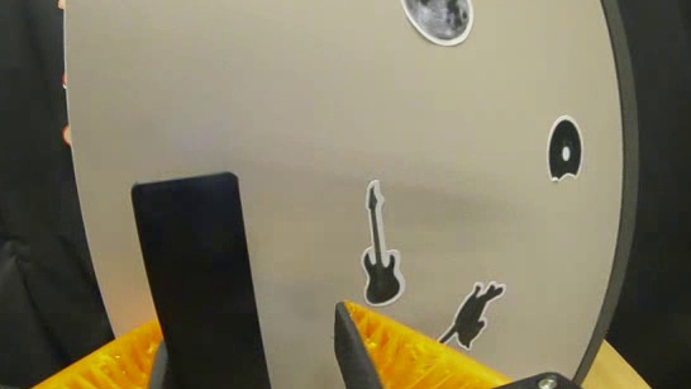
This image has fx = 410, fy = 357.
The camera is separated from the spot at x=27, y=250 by 0.732 metres.
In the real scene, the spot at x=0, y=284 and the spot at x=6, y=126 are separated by 0.440 metres, point to point.
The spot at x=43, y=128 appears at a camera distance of 0.743 metres.
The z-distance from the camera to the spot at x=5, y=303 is 0.685 metres.
